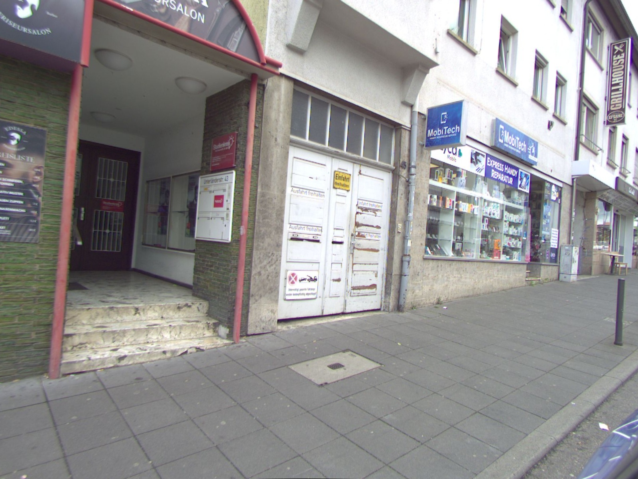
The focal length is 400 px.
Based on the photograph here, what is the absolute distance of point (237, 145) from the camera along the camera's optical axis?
15.3 feet

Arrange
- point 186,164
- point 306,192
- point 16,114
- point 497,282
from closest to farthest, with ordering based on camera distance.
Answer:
point 16,114 → point 306,192 → point 186,164 → point 497,282

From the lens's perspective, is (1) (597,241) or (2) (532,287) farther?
(1) (597,241)

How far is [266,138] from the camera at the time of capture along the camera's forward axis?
4.83m

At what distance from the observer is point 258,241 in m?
4.81

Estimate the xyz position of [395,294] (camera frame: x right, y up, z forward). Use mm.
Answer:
(1275, -889, 6698)

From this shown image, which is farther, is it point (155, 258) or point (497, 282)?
point (497, 282)

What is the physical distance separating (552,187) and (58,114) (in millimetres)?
12061

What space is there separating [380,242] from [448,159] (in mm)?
2381

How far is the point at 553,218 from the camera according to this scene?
1241 cm

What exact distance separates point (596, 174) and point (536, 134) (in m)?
3.92

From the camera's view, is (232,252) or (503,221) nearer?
(232,252)

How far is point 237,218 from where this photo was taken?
4608 mm

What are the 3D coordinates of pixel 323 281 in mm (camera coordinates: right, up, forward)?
(57, -582, 5787)

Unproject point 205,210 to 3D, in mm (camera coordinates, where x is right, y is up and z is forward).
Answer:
(-1502, 364, 5176)

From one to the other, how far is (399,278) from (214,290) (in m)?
3.25

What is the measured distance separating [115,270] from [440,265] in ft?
20.7

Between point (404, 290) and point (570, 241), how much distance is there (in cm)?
888

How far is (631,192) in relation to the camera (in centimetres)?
1567

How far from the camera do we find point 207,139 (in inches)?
207

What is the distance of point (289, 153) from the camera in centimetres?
505

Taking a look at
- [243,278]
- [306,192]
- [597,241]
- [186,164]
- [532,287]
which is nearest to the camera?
[243,278]

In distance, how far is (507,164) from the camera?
9481mm
